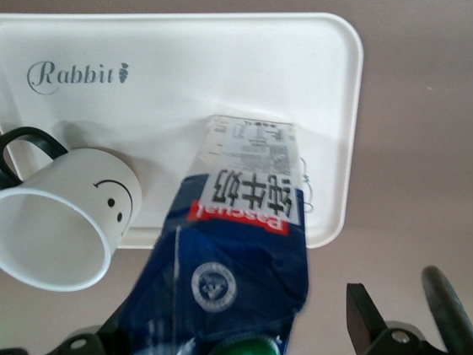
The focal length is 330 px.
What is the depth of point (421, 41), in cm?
26.2
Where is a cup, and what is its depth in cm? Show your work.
Pixel: (66, 216)
Endpoints: (70, 151), (70, 290)
Size in the image = 290 - 151 = 139 px
True size ~ 11.6 cm
Distance = focal length * true size / size in the image = 330 * 11.6 / 139 = 27.5 cm
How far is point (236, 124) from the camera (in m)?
0.270
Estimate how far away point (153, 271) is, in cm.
13.2
